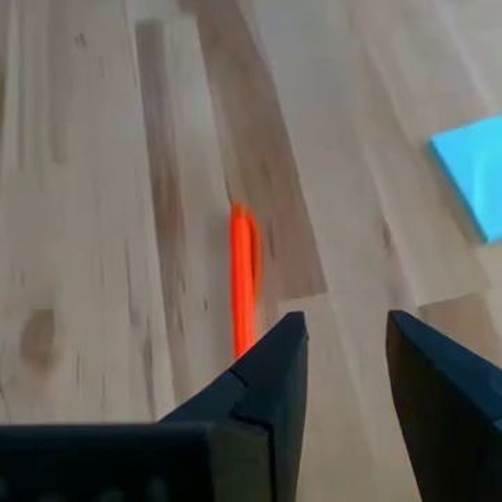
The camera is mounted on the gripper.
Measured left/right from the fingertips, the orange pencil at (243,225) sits 4.9 centimeters to the left.
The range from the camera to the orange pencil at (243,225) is 25.0 centimeters.
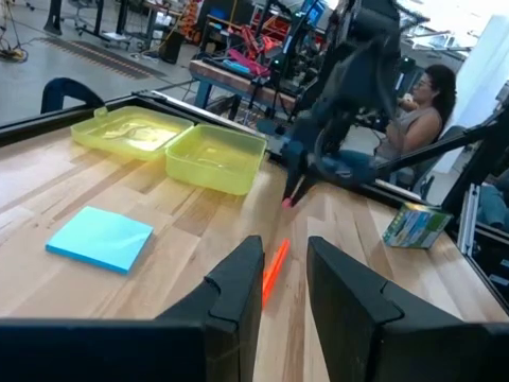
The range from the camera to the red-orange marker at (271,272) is 38.6 centimeters.
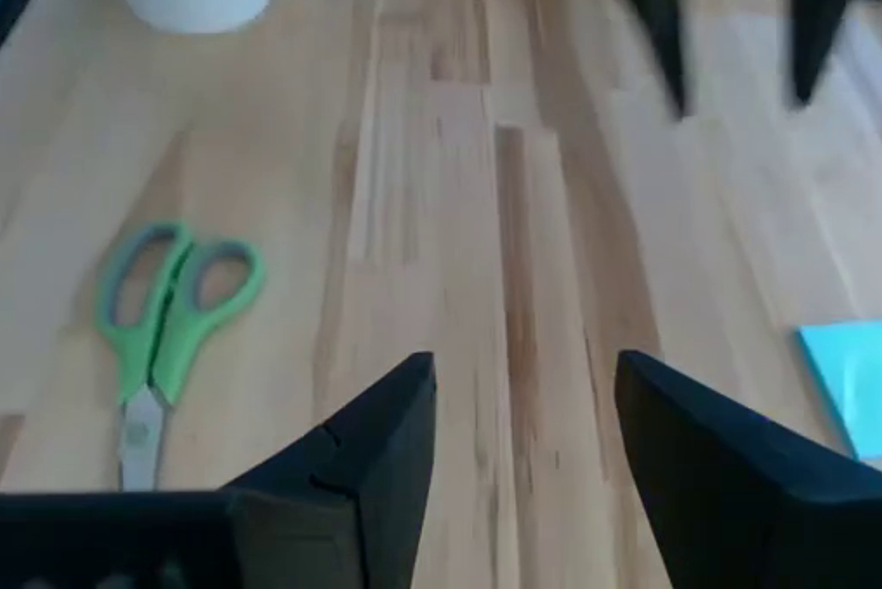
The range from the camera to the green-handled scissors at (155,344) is 26.5 centimeters.
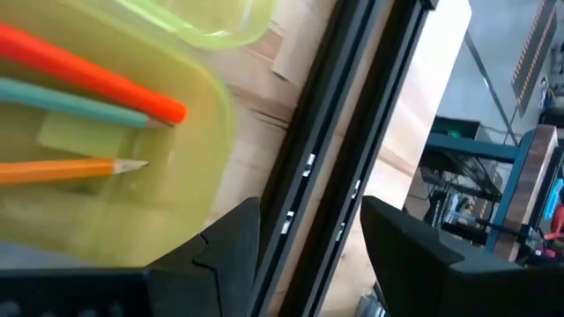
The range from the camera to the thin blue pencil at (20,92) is 9.5 centimeters.
